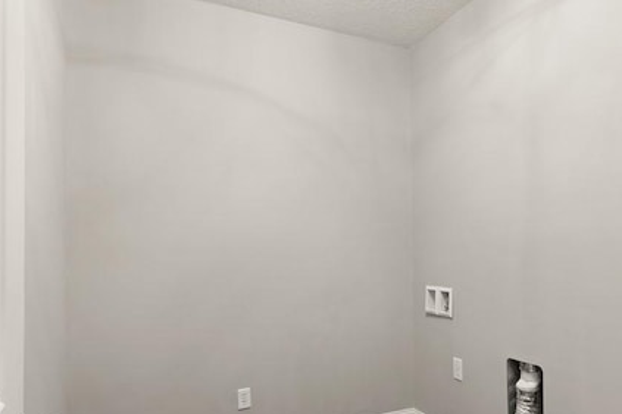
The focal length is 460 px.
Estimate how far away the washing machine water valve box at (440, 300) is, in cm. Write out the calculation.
Edge pixels: (438, 285), (438, 317)
Actual span ≈ 20.5 cm
Apparent span = 317 - 285 = 32 px
Distance from the camera = focal length · actual span / apparent span = 460 · 20.5 / 32 = 294.7 cm
